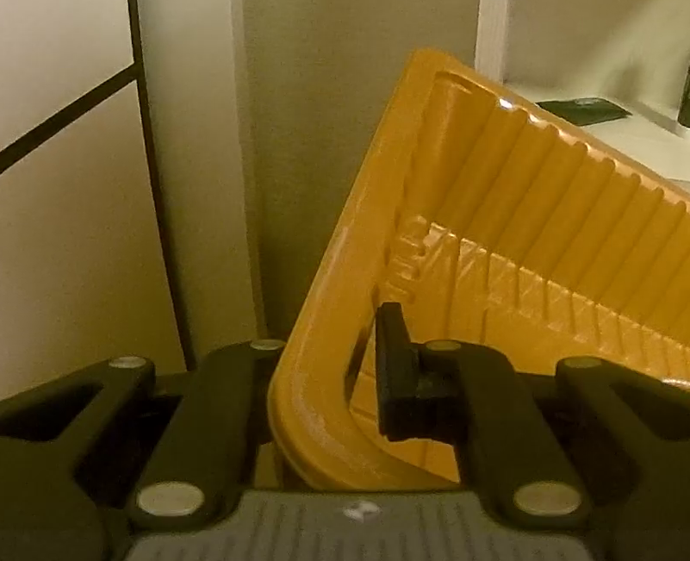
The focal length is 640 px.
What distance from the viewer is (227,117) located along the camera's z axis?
0.385 m

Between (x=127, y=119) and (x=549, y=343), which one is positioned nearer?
(x=549, y=343)

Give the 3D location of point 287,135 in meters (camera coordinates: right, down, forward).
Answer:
(-0.041, -0.100, 0.435)

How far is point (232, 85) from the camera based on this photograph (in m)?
0.372

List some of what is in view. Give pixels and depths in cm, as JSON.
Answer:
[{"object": "orange plastic tray", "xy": [593, 252], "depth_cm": 27.8}]

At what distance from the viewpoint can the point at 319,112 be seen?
418 mm

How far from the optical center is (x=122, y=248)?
39.5 cm

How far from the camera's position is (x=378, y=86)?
398 millimetres

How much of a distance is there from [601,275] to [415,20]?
0.192 metres

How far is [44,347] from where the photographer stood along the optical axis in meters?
0.334

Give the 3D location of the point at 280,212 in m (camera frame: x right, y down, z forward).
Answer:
(-0.049, -0.051, 0.477)

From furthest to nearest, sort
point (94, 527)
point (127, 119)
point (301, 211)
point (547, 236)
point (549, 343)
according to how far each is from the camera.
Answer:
point (301, 211) > point (127, 119) > point (547, 236) > point (549, 343) > point (94, 527)

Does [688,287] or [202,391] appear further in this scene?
[688,287]

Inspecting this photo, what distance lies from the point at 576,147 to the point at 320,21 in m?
0.198

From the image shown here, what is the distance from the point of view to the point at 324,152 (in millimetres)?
438

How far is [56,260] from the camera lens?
332 mm

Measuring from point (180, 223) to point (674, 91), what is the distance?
34.1cm

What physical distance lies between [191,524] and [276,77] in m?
0.383
